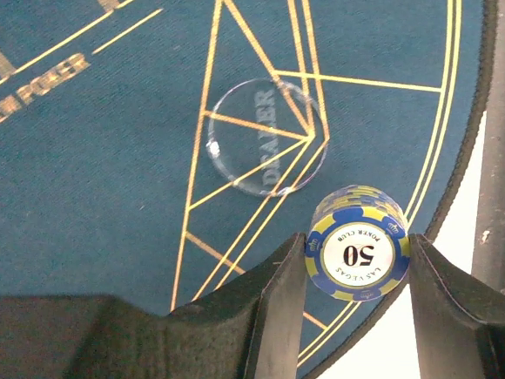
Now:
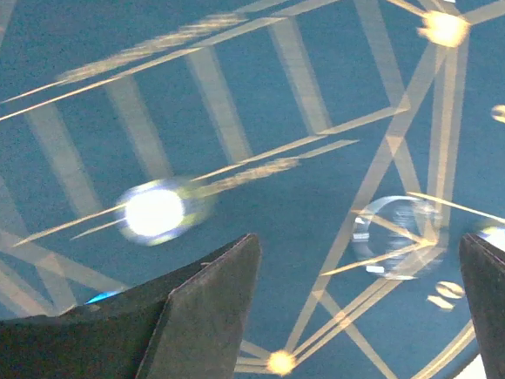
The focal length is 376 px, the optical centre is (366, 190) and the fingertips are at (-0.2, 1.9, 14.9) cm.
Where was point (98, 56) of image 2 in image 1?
out of view
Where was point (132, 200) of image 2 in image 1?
out of view
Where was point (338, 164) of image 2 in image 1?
[146, 50]
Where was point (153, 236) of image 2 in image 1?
out of view
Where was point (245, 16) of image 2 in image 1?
out of view
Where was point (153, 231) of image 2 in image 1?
out of view
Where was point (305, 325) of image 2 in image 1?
[179, 280]
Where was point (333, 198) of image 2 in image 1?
[156, 102]
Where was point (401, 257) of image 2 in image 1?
[278, 163]
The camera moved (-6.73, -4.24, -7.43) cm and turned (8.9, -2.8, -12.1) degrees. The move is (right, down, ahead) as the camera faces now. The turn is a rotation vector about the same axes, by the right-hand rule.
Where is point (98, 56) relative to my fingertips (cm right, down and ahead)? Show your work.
Match in image 1: out of view, so can't triangulate
Depth ≈ 26.5 cm
Right of the camera ≈ -19.2 cm
Down from the camera ≈ -9.6 cm
Offset = (right, down, depth) − fingertips = (-19.2, -9.6, 26.5) − (-0.2, 1.9, 14.9) = (-19.0, -11.5, 11.6) cm
Between the fingers? no
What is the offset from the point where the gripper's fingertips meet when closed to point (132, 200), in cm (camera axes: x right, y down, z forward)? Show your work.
Match in image 1: out of view, so can't triangulate
Depth ≈ 23.9 cm
Right of the camera = (x − centre x) × depth ÷ focal length = (132 − 366) × 23.9 ÷ 376 = -14.9 cm
Down from the camera = (y − centre y) × depth ÷ focal length = (200 − 190) × 23.9 ÷ 376 = 0.6 cm
Offset = (right, down, depth) − fingertips = (-14.9, 0.6, 23.9) − (-0.2, 1.9, 14.9) = (-14.7, -1.3, 9.0) cm
Between the fingers? no
